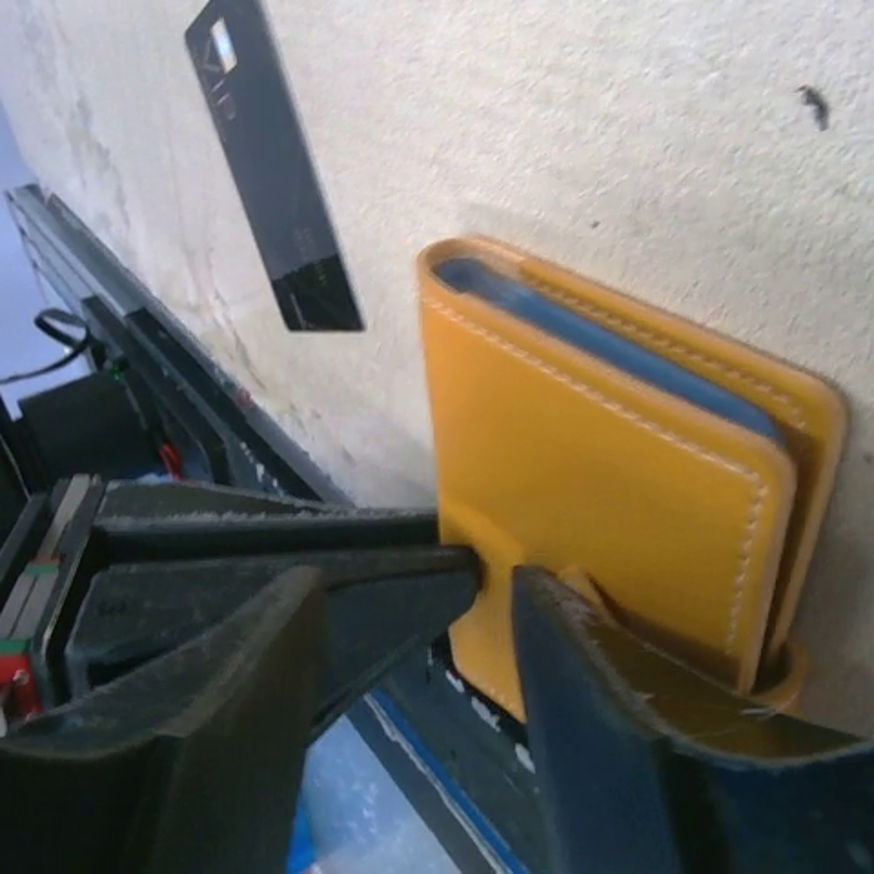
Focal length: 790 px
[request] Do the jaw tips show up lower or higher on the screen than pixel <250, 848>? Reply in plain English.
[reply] In the picture, the jaw tips appear higher than pixel <250, 848>.
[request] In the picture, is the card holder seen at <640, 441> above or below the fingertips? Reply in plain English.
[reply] In the picture, the card holder seen at <640, 441> is above the fingertips.
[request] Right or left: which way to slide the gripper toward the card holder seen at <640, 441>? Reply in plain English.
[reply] Going by the photo, right.
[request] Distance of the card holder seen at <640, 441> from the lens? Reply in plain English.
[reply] About 4.2 inches.
